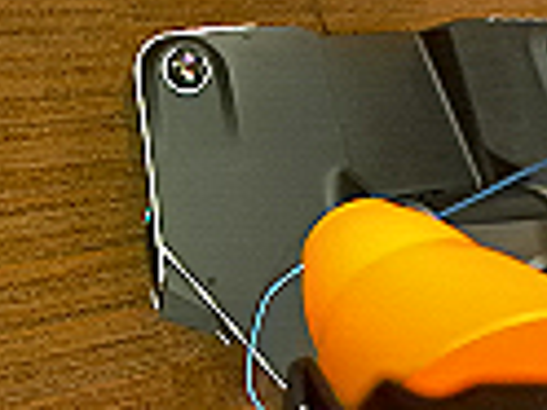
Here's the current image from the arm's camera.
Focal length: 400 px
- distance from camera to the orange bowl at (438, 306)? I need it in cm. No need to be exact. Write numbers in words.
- ten centimetres
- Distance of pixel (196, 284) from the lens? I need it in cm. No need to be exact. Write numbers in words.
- forty centimetres
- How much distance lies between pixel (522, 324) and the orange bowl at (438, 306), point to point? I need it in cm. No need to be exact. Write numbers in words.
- two centimetres
